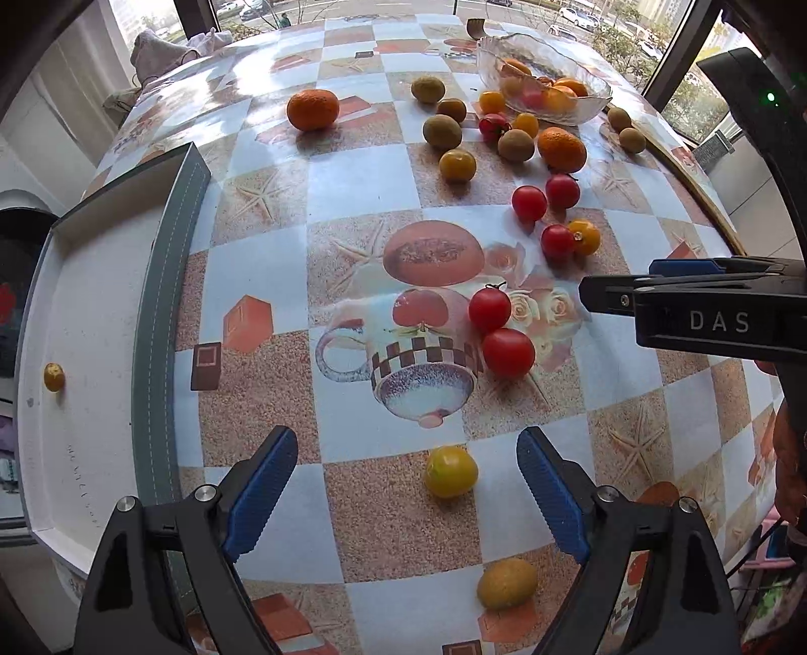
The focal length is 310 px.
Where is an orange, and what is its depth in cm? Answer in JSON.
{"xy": [312, 108], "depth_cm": 16.3}
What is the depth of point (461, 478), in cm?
11.5
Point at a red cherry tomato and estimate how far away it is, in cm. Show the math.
Location: (508, 351)
Endpoints: (508, 328), (508, 377)
Span in the image = 377 − 328 = 49 px
True span ≈ 2.1 cm
Distance = focal length × true span / span in the image = 310 × 2.1 / 49 = 13.3 cm
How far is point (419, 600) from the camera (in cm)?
11.2
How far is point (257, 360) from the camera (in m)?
0.14
